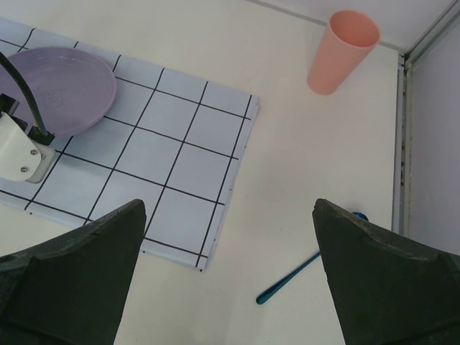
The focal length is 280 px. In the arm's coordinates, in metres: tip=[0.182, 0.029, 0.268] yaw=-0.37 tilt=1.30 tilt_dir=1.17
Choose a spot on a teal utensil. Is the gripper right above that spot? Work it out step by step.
Teal utensil: at (272, 290)
Spot straight below the gripper: (210, 258)
Offset right in the image ≈ 0.086 m
Offset up in the image ≈ -0.043 m
Image right, in the arm's axes = (cos(yaw), sin(yaw)) = (cos(-0.37), sin(-0.37)) = (0.932, -0.362)
Image up, in the arm's axes = (-sin(yaw), cos(yaw)) = (0.362, 0.932)
Move = offset right × image right + offset up × image up = 0.086 × (0.932, -0.362) + (-0.043) × (0.362, 0.932) = (0.065, -0.071) m
Goal = tip + move = (0.182, 0.029) + (0.065, -0.071) = (0.247, -0.042) m
Distance to move = √(0.065² + (-0.071)²) = 0.096 m
Lined up (within 0.02 m)? 0.096 ≥ 0.02, so no
